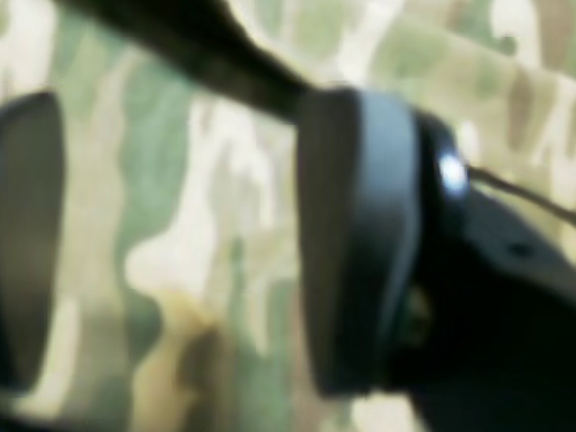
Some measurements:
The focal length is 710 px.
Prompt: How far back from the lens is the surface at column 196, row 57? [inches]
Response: Roughly 6.9 in from the viewpoint.

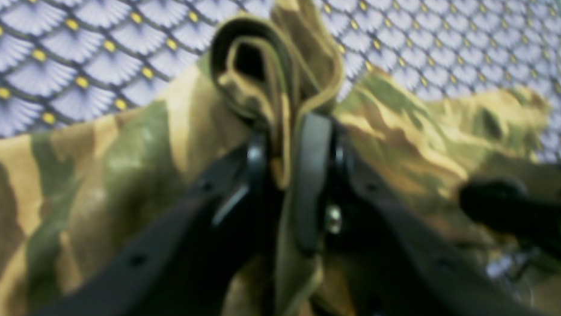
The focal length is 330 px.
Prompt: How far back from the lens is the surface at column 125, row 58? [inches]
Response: Roughly 8.2 in from the viewpoint.

